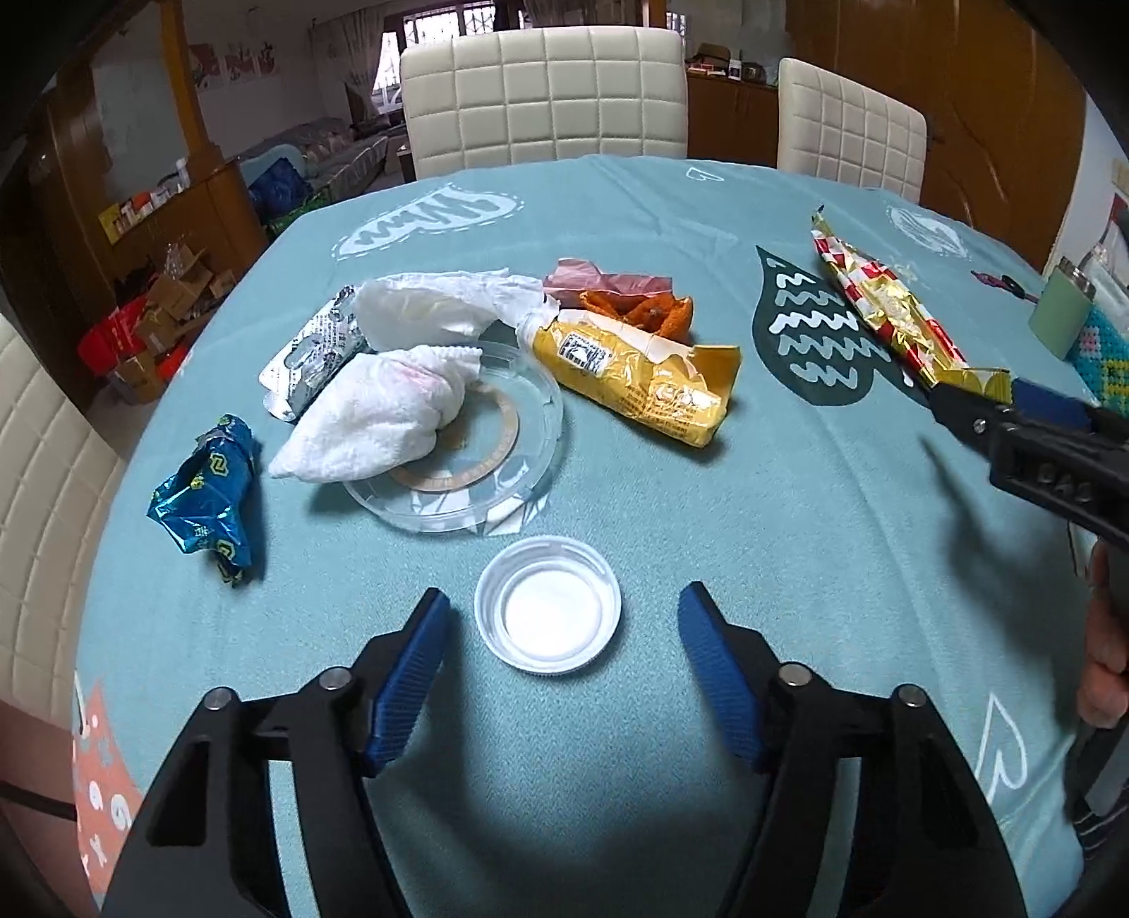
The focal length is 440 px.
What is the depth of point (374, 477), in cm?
15.5
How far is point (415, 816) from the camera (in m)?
0.089
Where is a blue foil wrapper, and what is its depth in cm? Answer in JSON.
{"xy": [194, 505], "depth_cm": 11.4}
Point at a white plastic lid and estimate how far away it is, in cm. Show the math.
Position in the image: (547, 600)
Opposite edges: (475, 605), (620, 605)
Apparent span = 620 − 475 = 145 px
Real span ≈ 4.2 cm
Distance = focal length × real span ÷ apparent span = 440 × 4.2 ÷ 145 = 12.7 cm
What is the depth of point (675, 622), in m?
0.121
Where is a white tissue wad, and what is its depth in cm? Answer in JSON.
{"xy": [378, 416], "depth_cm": 13.7}
